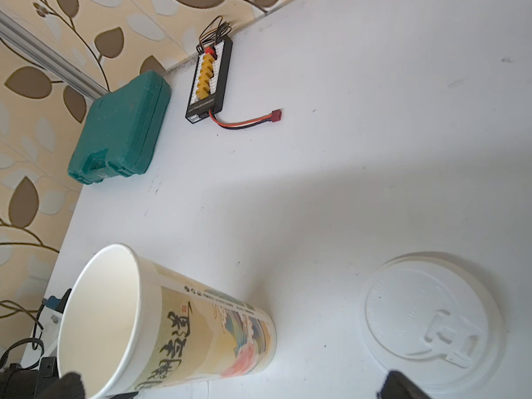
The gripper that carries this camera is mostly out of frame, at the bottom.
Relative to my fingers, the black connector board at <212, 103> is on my left.
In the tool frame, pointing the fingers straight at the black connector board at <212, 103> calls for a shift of 22 millimeters left and 37 millimeters up.
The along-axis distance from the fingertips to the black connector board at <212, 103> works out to 417 millimeters.
